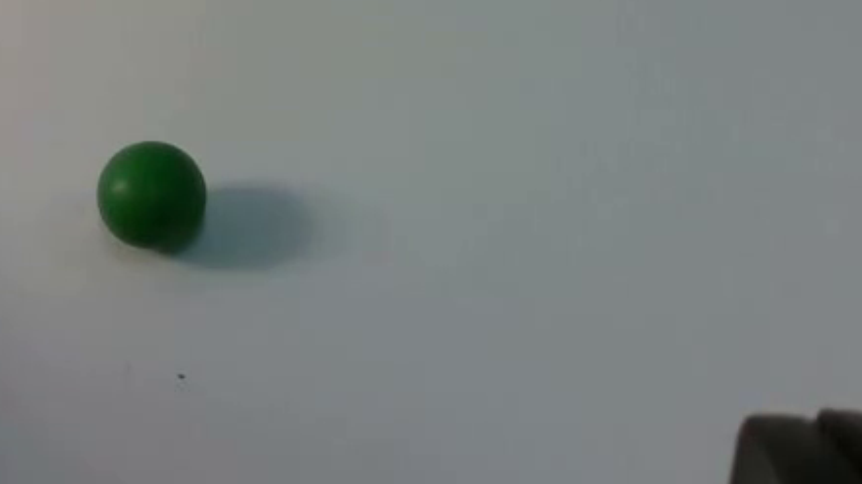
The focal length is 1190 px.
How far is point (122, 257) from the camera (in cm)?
48.3
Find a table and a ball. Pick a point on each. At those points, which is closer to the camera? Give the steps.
Table: at (559, 61), depth ≈ 54.6 cm
Ball: at (149, 196), depth ≈ 45.3 cm
Compare the depths: 45.3 < 54.6
Answer: ball
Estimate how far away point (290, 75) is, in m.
0.548
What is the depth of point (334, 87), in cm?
54.1
